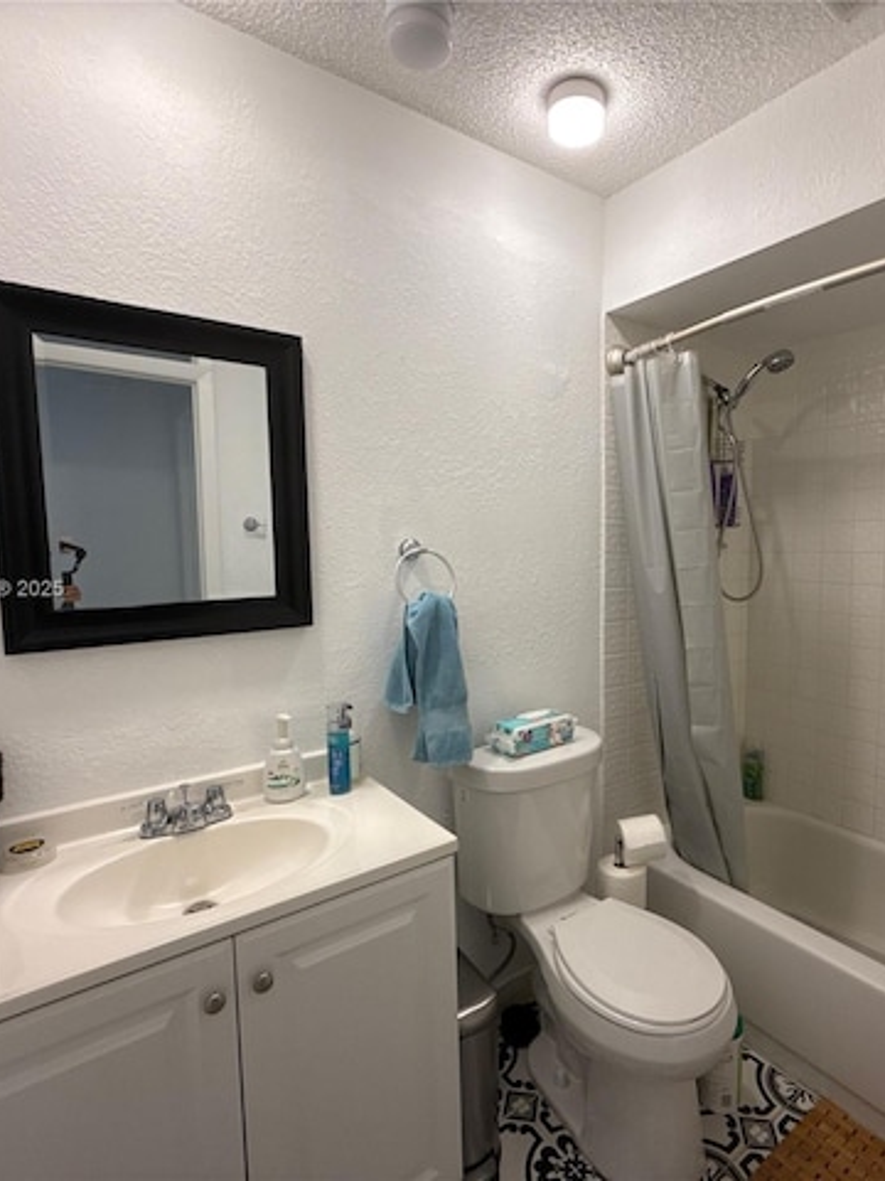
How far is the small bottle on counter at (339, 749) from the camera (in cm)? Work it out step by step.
Endpoints: (339, 703), (339, 795)
Actual size ≈ 20.0 cm
Apparent size = 795 − 703 = 92 px
Focal length ≈ 650 px
Depth = focal length × actual size ÷ apparent size = 650 × 20.0 ÷ 92 = 141.3 cm
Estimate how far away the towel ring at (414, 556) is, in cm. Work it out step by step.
Endpoints: (393, 578), (457, 578)
Actual size ≈ 15.4 cm
Apparent size = 457 − 393 = 64 px
Depth = focal length × actual size ÷ apparent size = 650 × 15.4 ÷ 64 = 156.4 cm
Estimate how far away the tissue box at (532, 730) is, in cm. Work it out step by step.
Endpoints: (488, 743), (575, 722)
Actual size ≈ 21.8 cm
Apparent size = √((575 − 488)² + (743 − 722)²) = 89 px
Depth = focal length × actual size ÷ apparent size = 650 × 21.8 ÷ 89 = 159.2 cm
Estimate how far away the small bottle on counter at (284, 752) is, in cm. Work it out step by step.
Endpoints: (285, 712), (284, 802)
Actual size ≈ 18.9 cm
Apparent size = √((285 − 284)² + (802 − 712)²) = 90 px
Depth = focal length × actual size ÷ apparent size = 650 × 18.9 ÷ 90 = 136.5 cm
